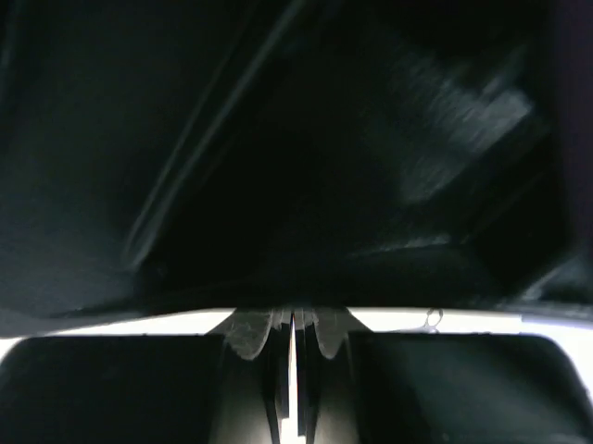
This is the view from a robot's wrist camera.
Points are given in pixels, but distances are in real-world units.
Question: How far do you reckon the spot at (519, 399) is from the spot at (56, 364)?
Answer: I get 1.5 in.

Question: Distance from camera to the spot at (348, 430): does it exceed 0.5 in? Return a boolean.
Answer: True

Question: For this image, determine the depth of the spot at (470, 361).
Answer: Close to 1.2 in.

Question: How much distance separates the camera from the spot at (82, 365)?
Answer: I'd estimate 1.2 in.

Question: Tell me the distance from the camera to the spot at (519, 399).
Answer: It's about 1.1 in away.

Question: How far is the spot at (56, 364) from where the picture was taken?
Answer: The depth is 1.2 in.

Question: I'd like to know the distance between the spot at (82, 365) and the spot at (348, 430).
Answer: Best guess: 0.9 in.

